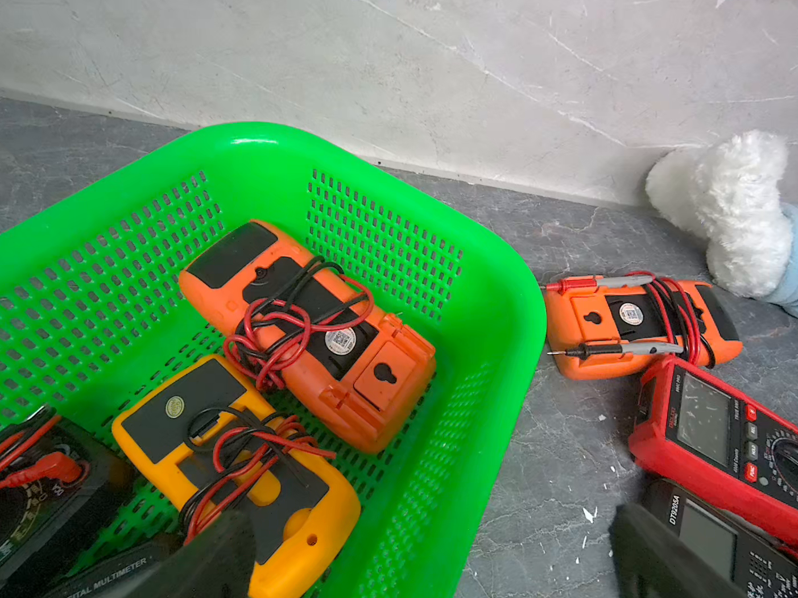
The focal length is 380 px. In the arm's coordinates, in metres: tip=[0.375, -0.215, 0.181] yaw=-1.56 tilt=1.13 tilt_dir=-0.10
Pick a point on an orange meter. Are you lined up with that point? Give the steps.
Orange meter: pixel (313, 340)
Spot straight below the gripper: (382, 576)
Error right in the image ≈ -0.053 m
Error up in the image ≈ 0.120 m
Image right, in the arm's axes = (cos(yaw), sin(yaw)) = (cos(-1.56), sin(-1.56)) = (0.011, -1.000)
Image up, in the arm's axes = (-sin(yaw), cos(yaw)) = (1.000, 0.011)
Move = error right * image right + error up * image up = -0.053 * (0.011, -1.000) + 0.120 * (1.000, 0.011) = (0.119, 0.054) m
New position = tip + move = (0.375, -0.215) + (0.119, 0.054) = (0.494, -0.161) m
Length of the move = sqrt(0.119^2 + 0.054^2) = 0.131 m
Lined up (within 0.02 m)? 0.131 >= 0.02, so no
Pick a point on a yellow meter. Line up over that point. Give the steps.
Yellow meter: pixel (242, 464)
Spot straight below the gripper: (382, 576)
Error right in the image ≈ -0.076 m
Error up in the image ≈ 0.047 m
Image right, in the arm's axes = (cos(yaw), sin(yaw)) = (cos(-1.56), sin(-1.56)) = (0.011, -1.000)
Image up, in the arm's axes = (-sin(yaw), cos(yaw)) = (1.000, 0.011)
Move = error right * image right + error up * image up = -0.076 * (0.011, -1.000) + 0.047 * (1.000, 0.011) = (0.046, 0.077) m
New position = tip + move = (0.375, -0.215) + (0.046, 0.077) = (0.421, -0.138) m
Length of the move = sqrt(0.046^2 + 0.077^2) = 0.090 m
Already lined up (within 0.02 m)? 0.090 >= 0.02, so no
